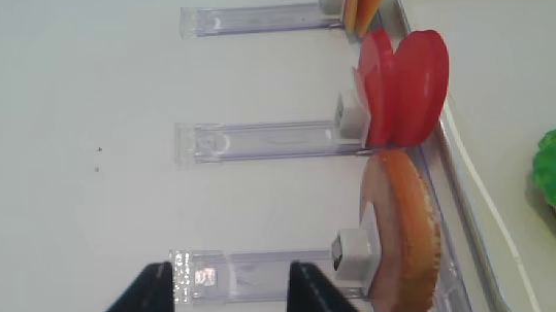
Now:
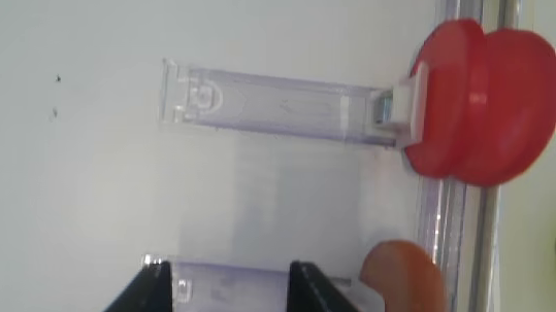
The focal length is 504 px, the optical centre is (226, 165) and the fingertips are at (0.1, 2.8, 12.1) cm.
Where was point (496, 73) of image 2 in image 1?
[407, 60]
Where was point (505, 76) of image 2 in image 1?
[411, 56]
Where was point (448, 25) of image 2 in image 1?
[366, 44]
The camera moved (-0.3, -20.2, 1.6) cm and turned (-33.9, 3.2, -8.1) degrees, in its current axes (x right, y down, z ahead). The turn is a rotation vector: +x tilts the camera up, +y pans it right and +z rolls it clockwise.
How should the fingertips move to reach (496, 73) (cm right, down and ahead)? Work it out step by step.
In image 1: (407, 60)
Lens distortion: small
With the camera's turn undone = (407, 60) rotated by (33.9, -3.2, 8.1) degrees = (478, -299)
Shift in y = -299 - 73 = -372 px
Pixels from centre = -299 - 165 = -464 px
Depth = (focal length * move down - pixels from centre * move ahead) / shift = (504 * (-20.2) - (-464) * 1.6) / (-372) = (-10180.8 - (-742.4)) / (-372) = -9438.4 / (-372) = 25.4 cm
Right of the camera: about 13.4 cm
Down from the camera: about -4.6 cm
Offset = (right, down, depth) - fingertips = (13.4, -4.6, 25.4) - (0.1, 2.8, 12.1) = (13.3, -7.4, 13.3) cm
Between the fingers? no
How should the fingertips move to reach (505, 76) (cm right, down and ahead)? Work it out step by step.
In image 1: (411, 56)
Lens distortion: small
With the camera's turn undone = (411, 56) rotated by (33.9, -3.2, 8.1) degrees = (486, -305)
Shift in y = -305 - 76 = -381 px
Pixels from centre = -305 - 165 = -470 px
Depth = (focal length * move down - pixels from centre * move ahead) / shift = (504 * (-20.2) - (-470) * 1.6) / (-381) = (-10180.8 - (-752)) / (-381) = -9428.8 / (-381) = 24.7 cm
Right of the camera: about 13.5 cm
Down from the camera: about -4.3 cm
Offset = (right, down, depth) - fingertips = (13.5, -4.3, 24.7) - (0.1, 2.8, 12.1) = (13.4, -7.1, 12.6) cm
Between the fingers? no
